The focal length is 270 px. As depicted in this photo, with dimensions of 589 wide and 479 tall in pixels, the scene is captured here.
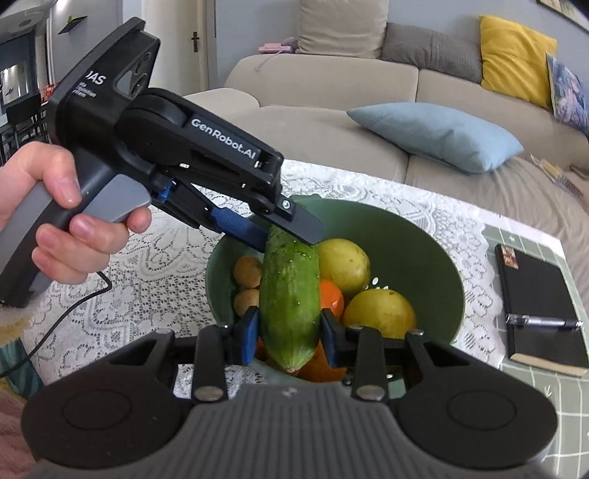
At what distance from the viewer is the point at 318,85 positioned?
1.124 m

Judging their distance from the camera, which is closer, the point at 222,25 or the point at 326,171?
the point at 326,171

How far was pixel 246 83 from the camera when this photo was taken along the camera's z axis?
1251 mm

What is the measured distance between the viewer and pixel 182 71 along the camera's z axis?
2.332 meters

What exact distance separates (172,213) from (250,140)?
0.361 ft

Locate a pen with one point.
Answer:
(540, 322)

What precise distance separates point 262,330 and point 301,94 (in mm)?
1295

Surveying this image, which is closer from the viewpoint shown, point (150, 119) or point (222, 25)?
point (150, 119)

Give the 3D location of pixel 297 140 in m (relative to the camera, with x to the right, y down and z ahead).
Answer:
(0.019, -0.285, 0.693)

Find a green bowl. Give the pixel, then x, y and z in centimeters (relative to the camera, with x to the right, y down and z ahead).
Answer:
(441,258), at (12.9, 0.8, 21.1)

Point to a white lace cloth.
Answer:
[147,265]

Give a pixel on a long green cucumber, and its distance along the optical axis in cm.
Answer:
(289, 294), 13.4 cm

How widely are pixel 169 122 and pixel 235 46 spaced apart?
174.2 cm

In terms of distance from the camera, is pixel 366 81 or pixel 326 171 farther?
pixel 366 81

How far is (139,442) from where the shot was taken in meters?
0.037

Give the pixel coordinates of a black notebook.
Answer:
[540,294]

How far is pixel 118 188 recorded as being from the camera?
0.439 ft

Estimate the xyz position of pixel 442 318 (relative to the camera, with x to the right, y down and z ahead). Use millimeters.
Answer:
(113, 52, 180)

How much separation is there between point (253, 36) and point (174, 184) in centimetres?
162.0

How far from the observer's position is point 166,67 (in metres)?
2.112

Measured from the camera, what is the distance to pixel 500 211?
46.8cm

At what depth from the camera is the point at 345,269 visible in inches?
9.35

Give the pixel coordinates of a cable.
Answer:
[55,324]
